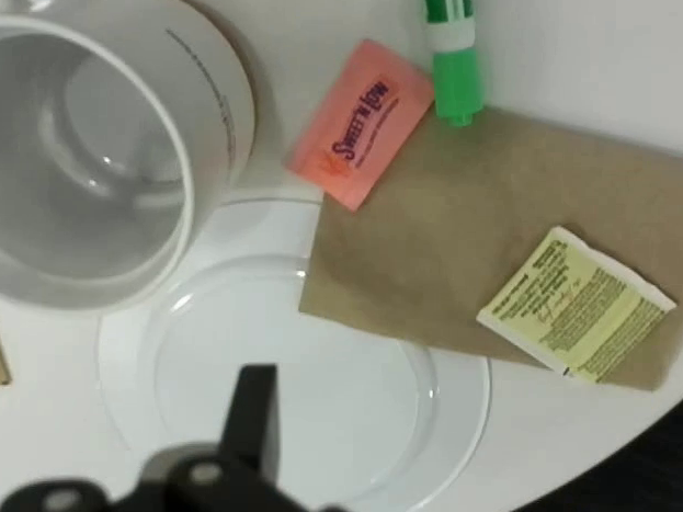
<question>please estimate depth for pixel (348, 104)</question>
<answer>12.7 inches.</answer>
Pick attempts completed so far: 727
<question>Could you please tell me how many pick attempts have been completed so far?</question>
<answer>So far, 727 pick attempts have been completed.</answer>
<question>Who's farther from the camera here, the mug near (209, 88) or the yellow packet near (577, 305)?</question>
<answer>The yellow packet.</answer>
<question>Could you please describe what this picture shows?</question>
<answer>A white table holds a mug, a clear plate, a brown paper item, a pink packet, a yellow packet and a green marker, with part of a black gripper at the bottom edge.</answer>
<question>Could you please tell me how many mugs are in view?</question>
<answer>One mug</answer>
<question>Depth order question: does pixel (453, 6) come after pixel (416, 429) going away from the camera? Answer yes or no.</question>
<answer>No.</answer>
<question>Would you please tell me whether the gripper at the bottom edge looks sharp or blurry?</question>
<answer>Somewhat blurry</answer>
